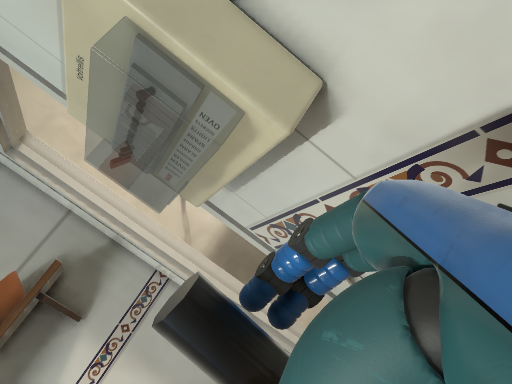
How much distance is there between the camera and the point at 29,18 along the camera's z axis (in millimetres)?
597

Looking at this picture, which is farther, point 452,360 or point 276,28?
point 276,28

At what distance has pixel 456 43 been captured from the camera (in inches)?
11.89

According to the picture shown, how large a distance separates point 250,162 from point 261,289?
0.27m

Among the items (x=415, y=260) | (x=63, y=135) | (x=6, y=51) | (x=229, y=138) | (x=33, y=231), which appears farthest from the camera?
(x=63, y=135)

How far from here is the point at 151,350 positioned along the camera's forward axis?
5.497ft

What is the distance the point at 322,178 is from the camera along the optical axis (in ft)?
1.76

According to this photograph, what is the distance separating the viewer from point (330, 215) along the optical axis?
15.4cm

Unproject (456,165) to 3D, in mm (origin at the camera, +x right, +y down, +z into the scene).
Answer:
(193, -25, 397)

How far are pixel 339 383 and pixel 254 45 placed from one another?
0.34 metres

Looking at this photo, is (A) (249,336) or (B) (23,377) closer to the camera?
(A) (249,336)

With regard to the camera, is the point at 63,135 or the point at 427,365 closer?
the point at 427,365

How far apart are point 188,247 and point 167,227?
24.0cm

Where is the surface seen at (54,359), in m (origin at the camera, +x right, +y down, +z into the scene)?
(-0.750, 0.623, 1.539)

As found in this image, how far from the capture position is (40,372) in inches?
59.53

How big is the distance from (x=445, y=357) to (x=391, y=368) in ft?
0.04

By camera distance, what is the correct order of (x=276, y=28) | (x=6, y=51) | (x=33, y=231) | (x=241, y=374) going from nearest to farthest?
(x=241, y=374) → (x=276, y=28) → (x=6, y=51) → (x=33, y=231)

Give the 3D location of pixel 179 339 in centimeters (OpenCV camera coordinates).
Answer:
(-2.9, 5.6, 15.6)

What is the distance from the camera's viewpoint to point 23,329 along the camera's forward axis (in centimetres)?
152.4

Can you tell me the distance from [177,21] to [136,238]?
1310 mm

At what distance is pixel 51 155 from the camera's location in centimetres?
151.2

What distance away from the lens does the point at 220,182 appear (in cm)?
52.2

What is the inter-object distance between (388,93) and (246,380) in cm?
29.4
